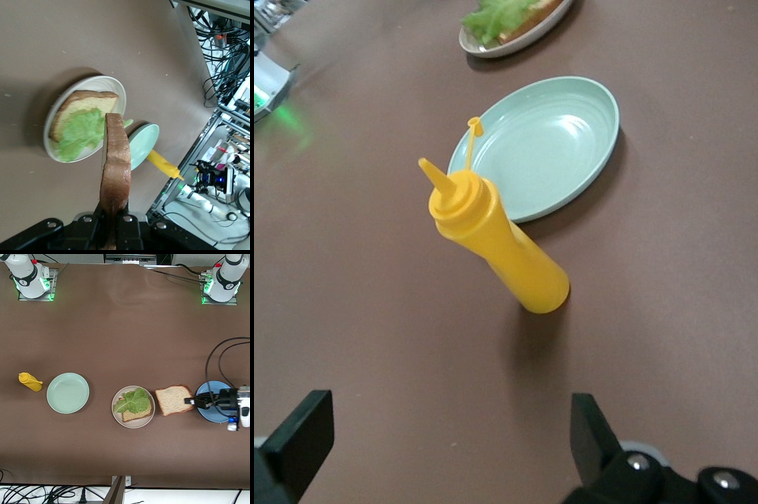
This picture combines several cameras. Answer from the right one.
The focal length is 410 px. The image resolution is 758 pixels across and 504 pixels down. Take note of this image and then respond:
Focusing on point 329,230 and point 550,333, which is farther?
point 329,230

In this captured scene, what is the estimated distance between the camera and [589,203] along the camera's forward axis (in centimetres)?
38.8

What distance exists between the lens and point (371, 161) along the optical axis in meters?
0.634

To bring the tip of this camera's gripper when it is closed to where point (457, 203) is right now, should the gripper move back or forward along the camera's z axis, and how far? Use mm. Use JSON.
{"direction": "forward", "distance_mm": 74}

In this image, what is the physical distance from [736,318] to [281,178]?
0.793 meters

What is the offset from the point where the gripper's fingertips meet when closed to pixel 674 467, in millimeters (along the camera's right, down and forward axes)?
(123, 72, 90)

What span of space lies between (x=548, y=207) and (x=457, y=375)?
17.0 cm

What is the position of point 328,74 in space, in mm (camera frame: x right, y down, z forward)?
(-433, -433, 960)

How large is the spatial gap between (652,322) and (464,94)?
0.445 m

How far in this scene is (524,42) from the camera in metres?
0.564

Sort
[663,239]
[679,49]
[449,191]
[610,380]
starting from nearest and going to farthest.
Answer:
1. [449,191]
2. [610,380]
3. [663,239]
4. [679,49]

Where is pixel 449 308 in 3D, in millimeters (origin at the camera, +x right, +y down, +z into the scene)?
(-56, 56, 402)

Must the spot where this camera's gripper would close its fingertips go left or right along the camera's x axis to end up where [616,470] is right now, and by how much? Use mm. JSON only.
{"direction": "right", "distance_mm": 48}

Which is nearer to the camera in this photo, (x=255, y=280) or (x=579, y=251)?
(x=579, y=251)

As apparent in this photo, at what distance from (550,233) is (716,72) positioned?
0.728 feet

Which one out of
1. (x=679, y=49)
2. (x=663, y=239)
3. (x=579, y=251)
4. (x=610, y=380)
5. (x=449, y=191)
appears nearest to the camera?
(x=449, y=191)

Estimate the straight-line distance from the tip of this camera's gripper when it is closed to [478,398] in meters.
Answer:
0.185

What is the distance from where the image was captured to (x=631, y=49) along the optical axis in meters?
0.476

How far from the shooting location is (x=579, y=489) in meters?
0.090

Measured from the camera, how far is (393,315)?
43.4 cm

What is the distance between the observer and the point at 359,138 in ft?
2.294

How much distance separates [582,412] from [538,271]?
0.540ft

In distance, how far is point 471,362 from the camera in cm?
35.8

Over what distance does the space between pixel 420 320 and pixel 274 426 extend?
21.1 centimetres

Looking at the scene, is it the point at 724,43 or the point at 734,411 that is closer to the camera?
the point at 734,411

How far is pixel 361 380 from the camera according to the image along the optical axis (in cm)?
40.7

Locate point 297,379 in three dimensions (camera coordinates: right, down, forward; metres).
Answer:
(-0.241, 0.148, 0.454)
